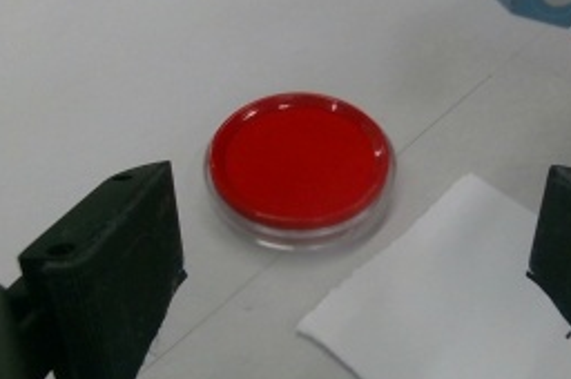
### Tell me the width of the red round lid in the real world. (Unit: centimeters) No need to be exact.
8 centimeters

